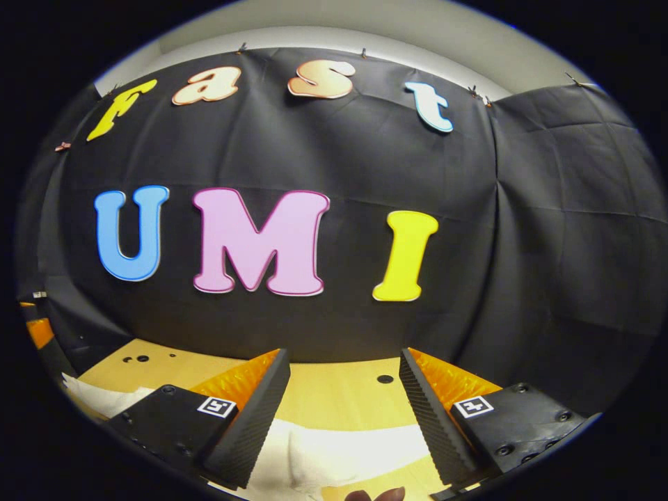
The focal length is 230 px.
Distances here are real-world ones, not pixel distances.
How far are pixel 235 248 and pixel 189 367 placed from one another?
0.497 metres

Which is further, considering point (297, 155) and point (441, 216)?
point (441, 216)

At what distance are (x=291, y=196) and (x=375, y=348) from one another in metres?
0.621

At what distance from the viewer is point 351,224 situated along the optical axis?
2.020 ft

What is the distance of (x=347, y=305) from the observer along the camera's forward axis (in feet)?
2.136

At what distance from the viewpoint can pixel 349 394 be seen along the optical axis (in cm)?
50.6

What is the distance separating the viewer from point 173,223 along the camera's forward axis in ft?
1.659

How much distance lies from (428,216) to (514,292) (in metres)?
0.452

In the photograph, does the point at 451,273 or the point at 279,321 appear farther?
the point at 451,273

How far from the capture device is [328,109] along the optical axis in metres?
0.562

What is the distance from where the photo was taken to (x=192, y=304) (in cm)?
55.6

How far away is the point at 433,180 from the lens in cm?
65.4

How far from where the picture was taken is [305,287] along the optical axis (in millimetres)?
611

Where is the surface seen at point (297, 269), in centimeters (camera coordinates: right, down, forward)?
(-9.9, 5.9, 59.7)

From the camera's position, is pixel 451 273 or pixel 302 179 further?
pixel 451 273

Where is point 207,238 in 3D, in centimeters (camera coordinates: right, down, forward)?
(-33.9, -3.9, 53.0)

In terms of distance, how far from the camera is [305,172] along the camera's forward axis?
0.574m

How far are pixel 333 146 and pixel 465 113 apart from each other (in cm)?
67.9

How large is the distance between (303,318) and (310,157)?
527mm

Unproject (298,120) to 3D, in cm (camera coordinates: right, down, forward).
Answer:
(-10.9, -44.1, 55.2)

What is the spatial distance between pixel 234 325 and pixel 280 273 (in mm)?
250
